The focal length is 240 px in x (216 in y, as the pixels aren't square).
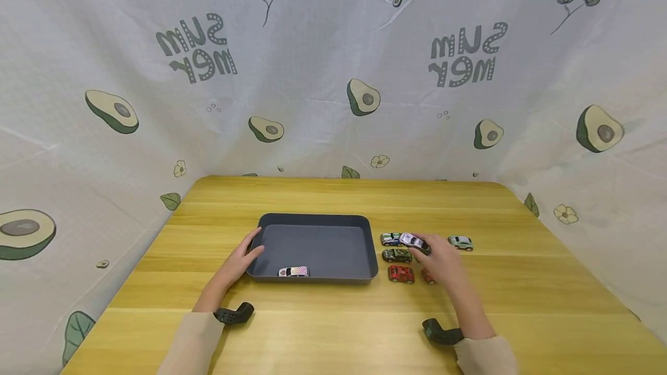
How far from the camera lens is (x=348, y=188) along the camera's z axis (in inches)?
28.80

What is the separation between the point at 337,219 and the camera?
0.632 meters

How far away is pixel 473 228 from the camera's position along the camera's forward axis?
2.054ft

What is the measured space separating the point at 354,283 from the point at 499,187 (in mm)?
601

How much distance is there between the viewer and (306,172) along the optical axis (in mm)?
778

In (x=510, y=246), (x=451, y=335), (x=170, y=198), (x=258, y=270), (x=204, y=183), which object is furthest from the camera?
(x=204, y=183)

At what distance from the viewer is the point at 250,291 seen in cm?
48.3

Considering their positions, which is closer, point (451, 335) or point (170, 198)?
point (451, 335)

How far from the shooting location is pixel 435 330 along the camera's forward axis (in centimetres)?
40.0

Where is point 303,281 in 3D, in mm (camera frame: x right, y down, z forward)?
(-42, 216, 502)

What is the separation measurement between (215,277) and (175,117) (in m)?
0.416

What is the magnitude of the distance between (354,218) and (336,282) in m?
0.196

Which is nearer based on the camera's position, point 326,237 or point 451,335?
point 451,335

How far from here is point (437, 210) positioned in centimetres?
67.7

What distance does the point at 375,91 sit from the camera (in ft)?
1.946

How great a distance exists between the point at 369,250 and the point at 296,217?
0.665ft

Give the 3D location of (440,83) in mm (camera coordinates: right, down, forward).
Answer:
(280, -276, 581)

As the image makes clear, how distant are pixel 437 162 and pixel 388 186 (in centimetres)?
17.0

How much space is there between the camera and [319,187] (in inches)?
28.87

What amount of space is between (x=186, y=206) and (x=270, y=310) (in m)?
0.398

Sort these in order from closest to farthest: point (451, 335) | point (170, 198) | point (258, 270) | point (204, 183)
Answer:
point (451, 335) < point (258, 270) < point (170, 198) < point (204, 183)

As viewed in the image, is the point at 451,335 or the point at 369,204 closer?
the point at 451,335

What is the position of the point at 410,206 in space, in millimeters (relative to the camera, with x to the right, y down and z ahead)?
(242, 61, 678)
